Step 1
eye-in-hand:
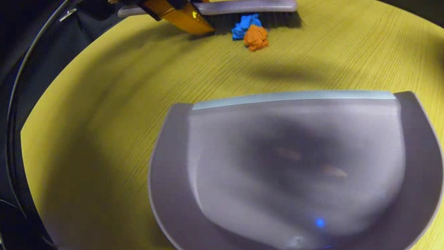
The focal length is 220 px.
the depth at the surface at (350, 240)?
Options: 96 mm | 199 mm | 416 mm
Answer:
96 mm
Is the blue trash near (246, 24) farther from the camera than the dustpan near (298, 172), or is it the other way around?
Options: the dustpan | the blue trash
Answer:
the blue trash
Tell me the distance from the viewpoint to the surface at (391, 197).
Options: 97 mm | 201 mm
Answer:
97 mm
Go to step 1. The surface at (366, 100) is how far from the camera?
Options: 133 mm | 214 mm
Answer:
133 mm
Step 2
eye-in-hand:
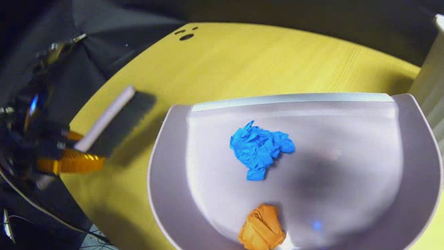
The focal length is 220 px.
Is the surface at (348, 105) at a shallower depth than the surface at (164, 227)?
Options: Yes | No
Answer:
No
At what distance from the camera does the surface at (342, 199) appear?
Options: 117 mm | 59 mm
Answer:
117 mm
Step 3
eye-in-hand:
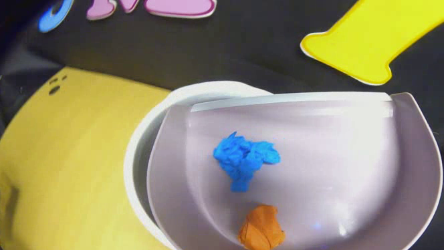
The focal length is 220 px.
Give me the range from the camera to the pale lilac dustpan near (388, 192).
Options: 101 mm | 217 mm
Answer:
101 mm
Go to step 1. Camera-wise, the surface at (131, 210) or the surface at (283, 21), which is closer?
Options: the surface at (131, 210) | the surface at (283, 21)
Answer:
the surface at (131, 210)
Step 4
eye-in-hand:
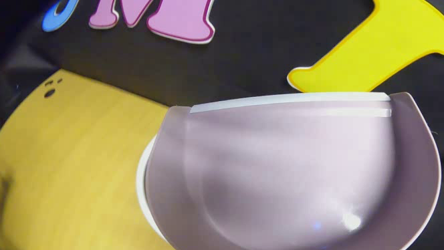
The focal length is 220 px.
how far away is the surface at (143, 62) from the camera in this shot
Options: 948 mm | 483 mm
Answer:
483 mm
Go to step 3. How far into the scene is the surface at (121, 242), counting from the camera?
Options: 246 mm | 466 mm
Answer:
246 mm
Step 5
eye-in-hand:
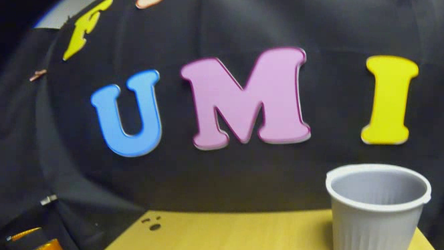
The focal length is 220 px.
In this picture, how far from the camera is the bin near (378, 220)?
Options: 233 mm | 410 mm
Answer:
233 mm
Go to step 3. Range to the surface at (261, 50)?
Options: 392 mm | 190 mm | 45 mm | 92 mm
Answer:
392 mm
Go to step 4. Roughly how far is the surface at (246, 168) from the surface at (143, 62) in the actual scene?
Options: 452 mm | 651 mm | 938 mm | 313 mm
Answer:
452 mm
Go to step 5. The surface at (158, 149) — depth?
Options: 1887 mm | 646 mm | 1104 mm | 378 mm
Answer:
646 mm
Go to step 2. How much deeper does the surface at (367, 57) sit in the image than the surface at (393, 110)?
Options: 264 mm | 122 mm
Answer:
264 mm
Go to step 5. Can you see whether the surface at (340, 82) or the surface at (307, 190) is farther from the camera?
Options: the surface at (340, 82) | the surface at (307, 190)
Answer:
the surface at (307, 190)
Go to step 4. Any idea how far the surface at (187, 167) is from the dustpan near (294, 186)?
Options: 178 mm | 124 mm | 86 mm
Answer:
86 mm
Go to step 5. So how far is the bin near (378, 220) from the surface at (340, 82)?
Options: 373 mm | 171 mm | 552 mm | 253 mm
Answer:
373 mm
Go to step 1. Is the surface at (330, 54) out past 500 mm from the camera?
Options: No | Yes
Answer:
No
